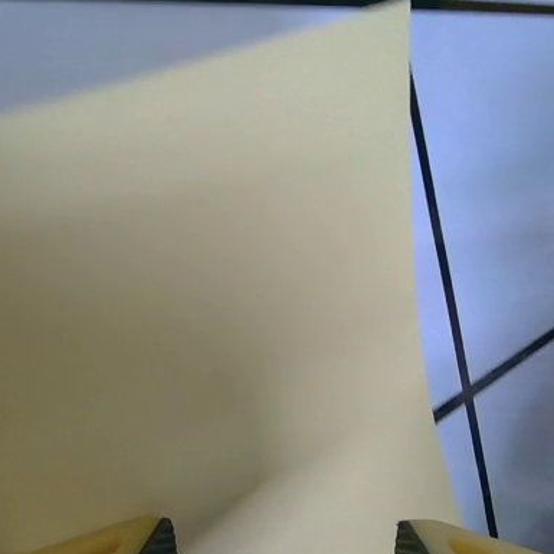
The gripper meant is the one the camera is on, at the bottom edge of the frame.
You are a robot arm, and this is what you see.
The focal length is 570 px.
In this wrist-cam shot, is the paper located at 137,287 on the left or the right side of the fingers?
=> left
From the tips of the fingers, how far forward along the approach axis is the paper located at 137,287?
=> 1.9 centimeters
